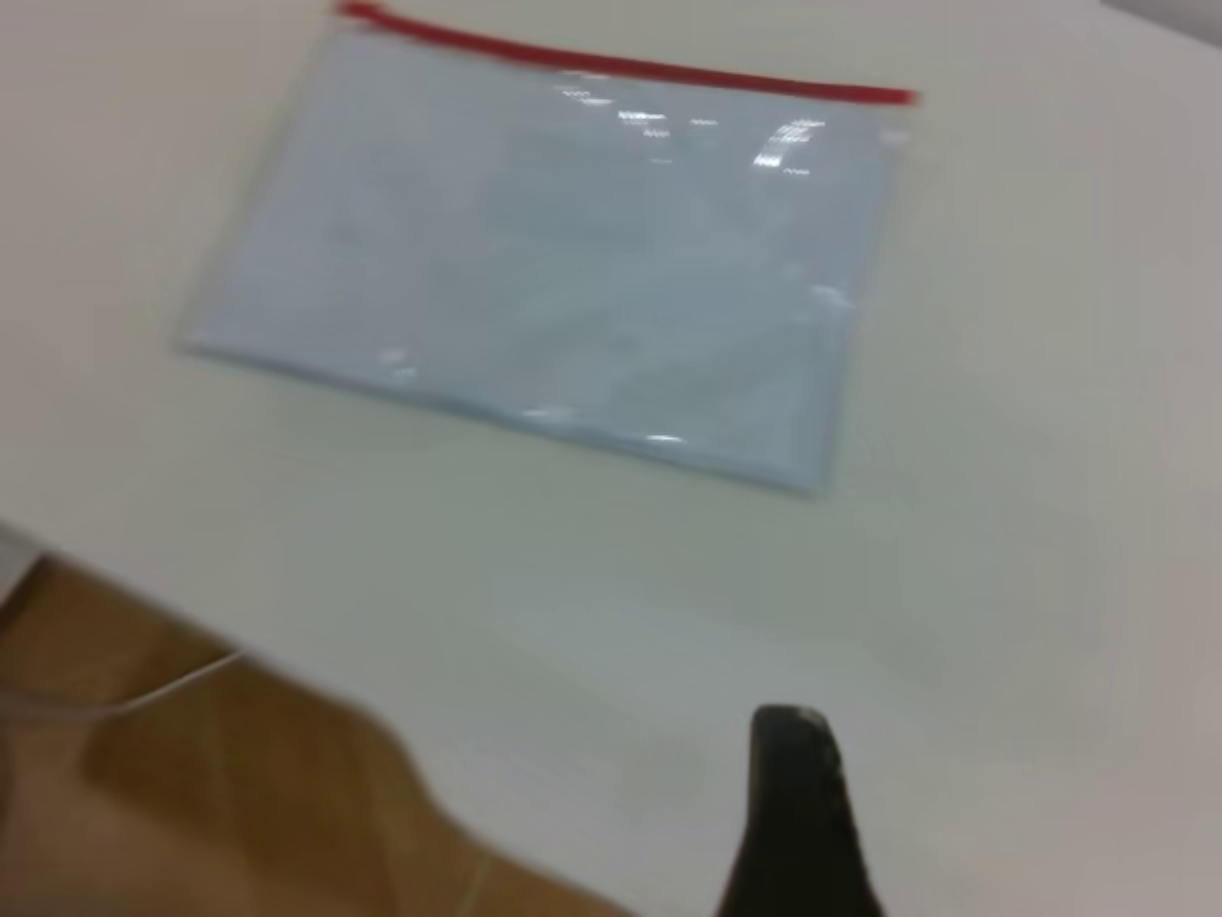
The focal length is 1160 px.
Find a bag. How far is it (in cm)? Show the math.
Location: (554, 268)
Endpoints: (267, 160), (859, 293)
Size in pixels = sqrt((859 - 267)^2 + (293 - 160)^2) = 607 px
True size ≈ 31.4 cm
Distance = focal length * true size / size in pixels = 1160 * 31.4 / 607 = 60.0 cm
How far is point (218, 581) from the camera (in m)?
0.510
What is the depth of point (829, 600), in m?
0.515
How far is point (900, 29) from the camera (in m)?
0.668
